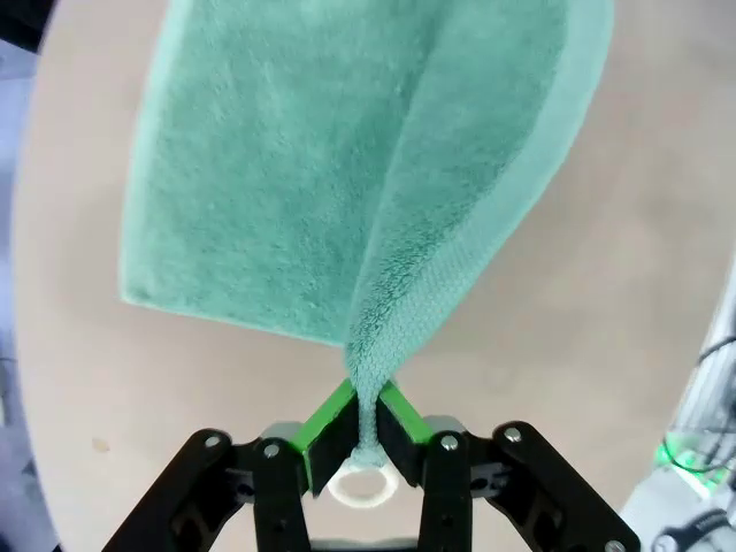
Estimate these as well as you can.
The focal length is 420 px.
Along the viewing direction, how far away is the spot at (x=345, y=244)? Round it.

Approx. 10 inches.

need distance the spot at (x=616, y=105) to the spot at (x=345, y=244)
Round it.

Approx. 8 inches.

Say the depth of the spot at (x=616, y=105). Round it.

Approx. 9 inches.

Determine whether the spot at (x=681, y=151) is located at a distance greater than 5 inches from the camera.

Yes.

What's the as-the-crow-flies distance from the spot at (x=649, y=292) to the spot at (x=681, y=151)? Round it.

Approx. 4 inches.

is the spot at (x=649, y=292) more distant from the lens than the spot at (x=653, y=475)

No.

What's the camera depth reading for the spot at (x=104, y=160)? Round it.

Approx. 10 inches.

